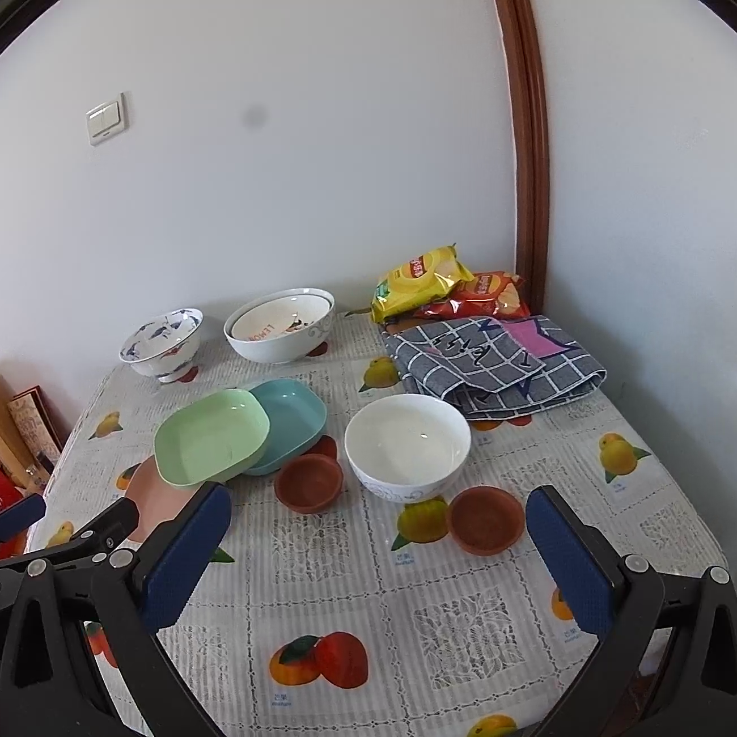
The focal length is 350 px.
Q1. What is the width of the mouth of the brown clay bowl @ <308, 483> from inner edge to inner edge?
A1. 6 centimeters.

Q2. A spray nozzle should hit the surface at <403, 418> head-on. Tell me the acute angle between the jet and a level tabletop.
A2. 46 deg.

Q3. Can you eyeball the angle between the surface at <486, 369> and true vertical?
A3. 85 deg.

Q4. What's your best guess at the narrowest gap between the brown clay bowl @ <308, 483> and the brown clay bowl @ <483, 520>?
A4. 11 centimeters.

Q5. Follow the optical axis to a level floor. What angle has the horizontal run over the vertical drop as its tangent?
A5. 54 deg.

